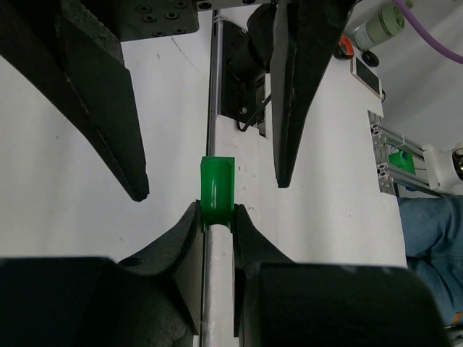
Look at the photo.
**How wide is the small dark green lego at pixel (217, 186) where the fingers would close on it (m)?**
About 0.016 m, judging by the image.

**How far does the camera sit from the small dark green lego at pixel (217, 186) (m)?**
Close to 0.131 m.

